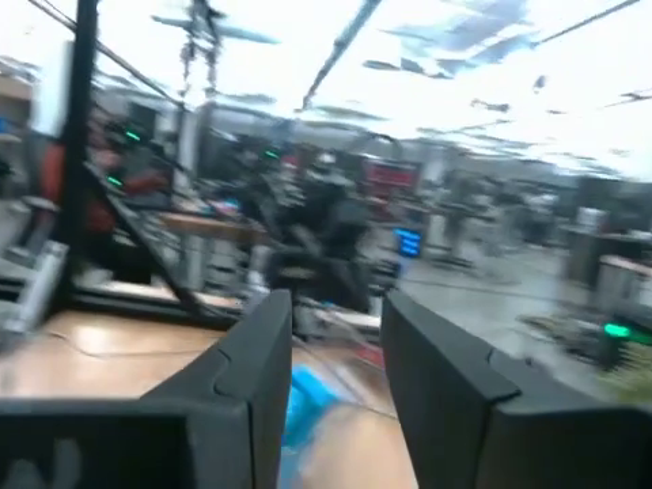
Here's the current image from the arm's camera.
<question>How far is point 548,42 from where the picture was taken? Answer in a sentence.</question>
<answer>Measured from the camera, point 548,42 is 3987 mm away.</answer>
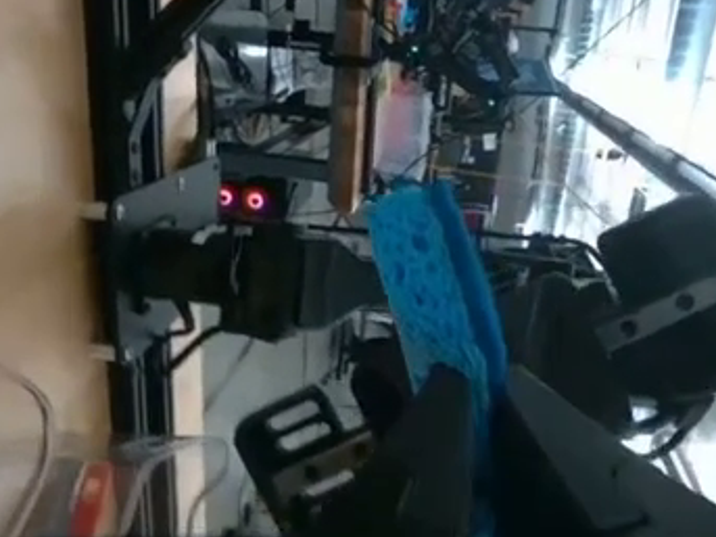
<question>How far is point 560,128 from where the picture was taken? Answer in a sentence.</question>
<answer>Measured from the camera, point 560,128 is 4479 mm away.</answer>
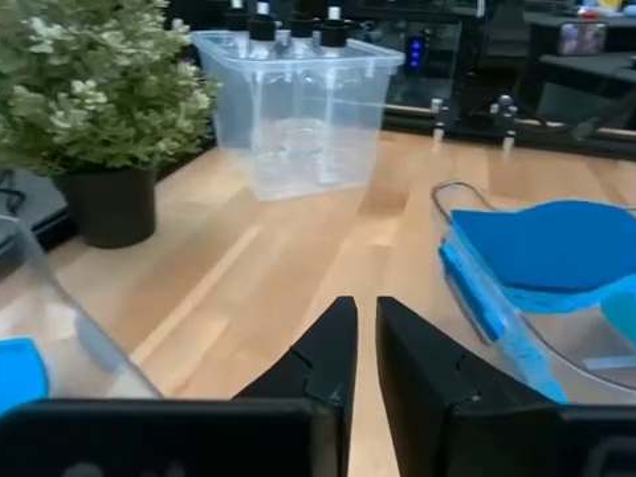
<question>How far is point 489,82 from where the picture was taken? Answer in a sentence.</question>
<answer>Measured from the camera, point 489,82 is 652 mm away.</answer>
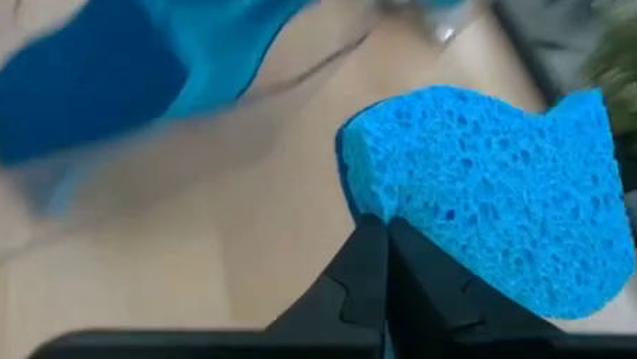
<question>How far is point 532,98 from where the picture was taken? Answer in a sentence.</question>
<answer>Measured from the camera, point 532,98 is 474 mm away.</answer>
